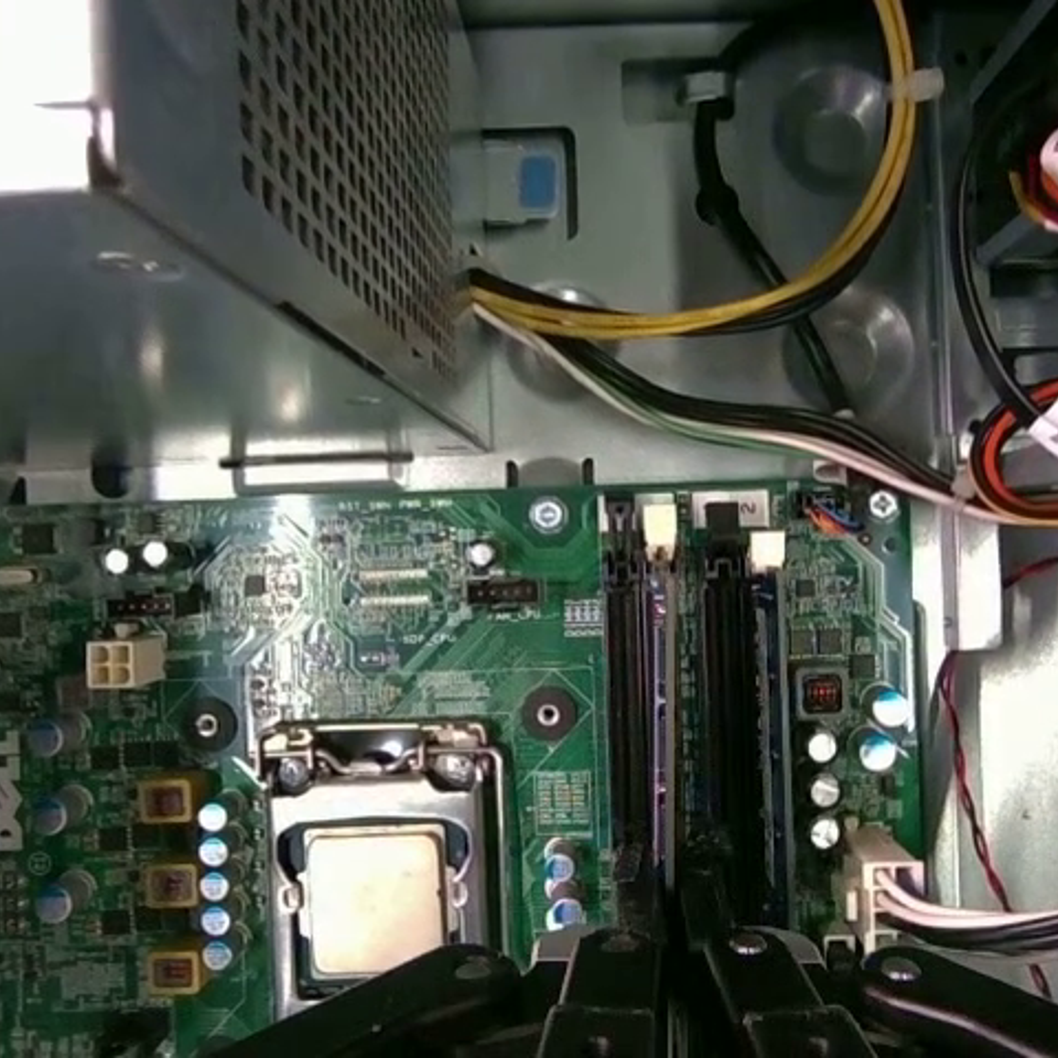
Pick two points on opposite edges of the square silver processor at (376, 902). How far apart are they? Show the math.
Actual size: about 3.0 cm
Endpoints: (303, 902), (446, 902)
Size in pixels = 446 - 303 = 143 px
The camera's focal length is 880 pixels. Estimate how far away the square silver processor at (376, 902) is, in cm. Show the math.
Distance = focal length * actual size / size in pixels = 880 * 3.0 / 143 = 18.5 cm
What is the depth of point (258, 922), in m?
0.188
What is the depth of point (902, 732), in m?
0.185
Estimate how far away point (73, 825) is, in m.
0.190
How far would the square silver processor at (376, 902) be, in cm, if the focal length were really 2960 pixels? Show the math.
Distance = focal length * actual size / size in pixels = 2960 * 3.0 / 143 = 62.1 cm
